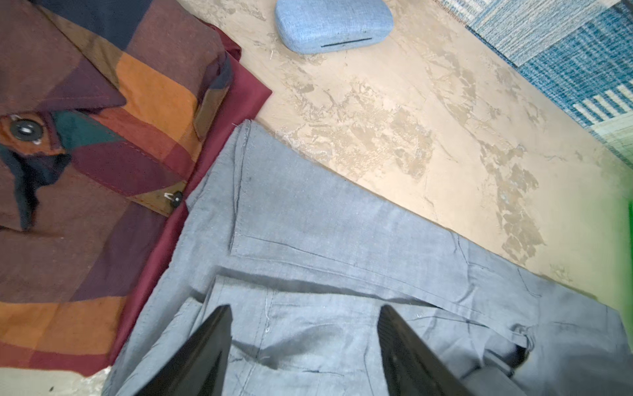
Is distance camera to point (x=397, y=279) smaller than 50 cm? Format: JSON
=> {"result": true}
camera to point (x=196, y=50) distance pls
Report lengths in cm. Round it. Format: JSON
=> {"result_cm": 16}
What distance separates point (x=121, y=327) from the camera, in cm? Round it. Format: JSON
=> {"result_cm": 17}
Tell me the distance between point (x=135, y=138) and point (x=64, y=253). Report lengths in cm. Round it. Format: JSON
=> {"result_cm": 8}
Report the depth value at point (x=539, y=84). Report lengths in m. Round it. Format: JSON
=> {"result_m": 0.44}
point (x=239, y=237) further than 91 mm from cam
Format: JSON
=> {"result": true}
